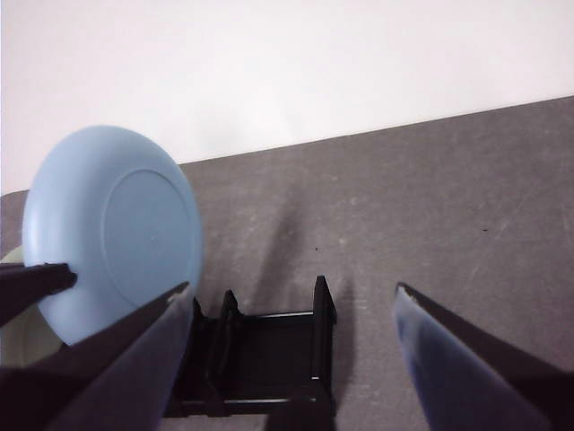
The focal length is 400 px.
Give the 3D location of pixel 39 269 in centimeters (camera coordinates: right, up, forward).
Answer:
(-15.7, -3.4, 25.0)

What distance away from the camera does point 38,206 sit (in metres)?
0.268

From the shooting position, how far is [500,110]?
72.0 centimetres

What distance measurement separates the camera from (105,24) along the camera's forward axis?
696 mm

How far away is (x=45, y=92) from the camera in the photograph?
78.5cm

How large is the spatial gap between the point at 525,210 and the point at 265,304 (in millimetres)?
367

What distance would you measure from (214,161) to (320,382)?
566 mm

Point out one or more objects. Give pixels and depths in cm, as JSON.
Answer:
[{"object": "rack", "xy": [269, 345], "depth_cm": 48.2}, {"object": "blue plate", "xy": [113, 225], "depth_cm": 29.9}]

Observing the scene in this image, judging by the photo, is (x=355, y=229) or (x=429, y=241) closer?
(x=429, y=241)

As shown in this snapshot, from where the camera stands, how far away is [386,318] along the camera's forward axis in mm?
476

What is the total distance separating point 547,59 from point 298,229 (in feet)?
1.648

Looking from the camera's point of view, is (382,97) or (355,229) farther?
(382,97)

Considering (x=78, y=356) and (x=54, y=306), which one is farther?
(x=54, y=306)

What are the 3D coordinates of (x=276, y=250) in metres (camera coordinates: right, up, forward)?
(-0.026, -0.054, 0.600)

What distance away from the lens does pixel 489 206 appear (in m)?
0.561

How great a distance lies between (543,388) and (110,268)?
28.3 centimetres

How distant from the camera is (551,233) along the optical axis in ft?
1.657

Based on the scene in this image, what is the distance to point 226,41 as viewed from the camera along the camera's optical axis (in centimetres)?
69.9
